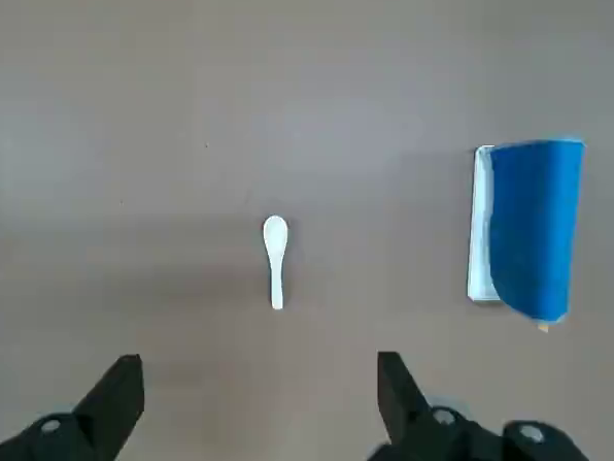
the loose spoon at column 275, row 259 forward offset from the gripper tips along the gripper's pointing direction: 44.4 cm
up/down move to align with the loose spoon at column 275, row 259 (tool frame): down: 6.4 cm
